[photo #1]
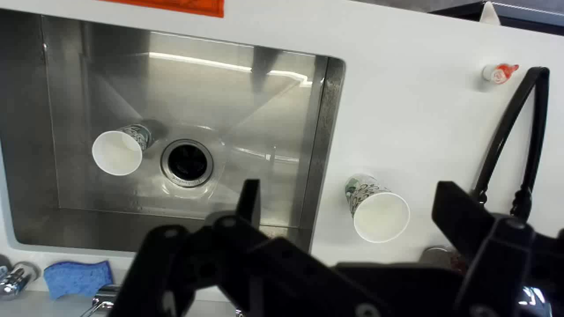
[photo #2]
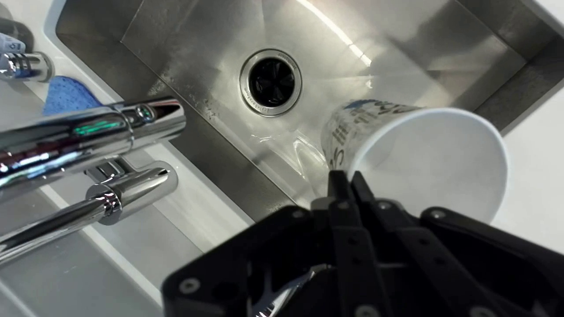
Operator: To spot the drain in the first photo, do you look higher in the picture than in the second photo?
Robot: no
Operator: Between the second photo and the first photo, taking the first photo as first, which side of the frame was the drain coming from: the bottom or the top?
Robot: the bottom
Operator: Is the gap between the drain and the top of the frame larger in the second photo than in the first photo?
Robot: no
